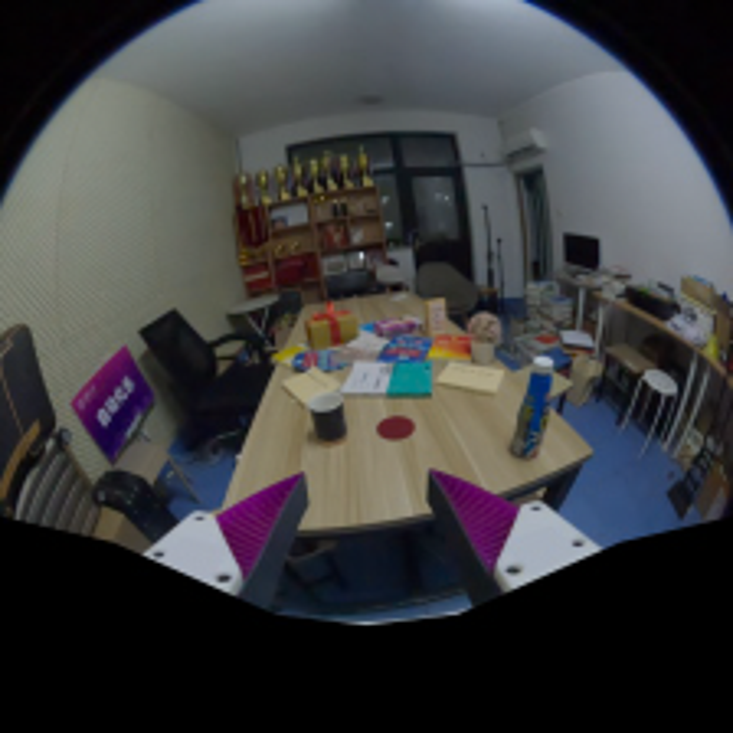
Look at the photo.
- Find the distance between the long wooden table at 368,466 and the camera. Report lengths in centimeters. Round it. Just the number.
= 57
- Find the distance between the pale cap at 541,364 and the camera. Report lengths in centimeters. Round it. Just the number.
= 45
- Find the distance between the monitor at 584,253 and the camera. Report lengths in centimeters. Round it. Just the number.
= 204
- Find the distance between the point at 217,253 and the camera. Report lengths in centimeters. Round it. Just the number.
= 255
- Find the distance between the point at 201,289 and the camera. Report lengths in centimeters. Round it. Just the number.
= 224
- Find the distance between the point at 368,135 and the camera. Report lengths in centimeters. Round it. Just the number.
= 288
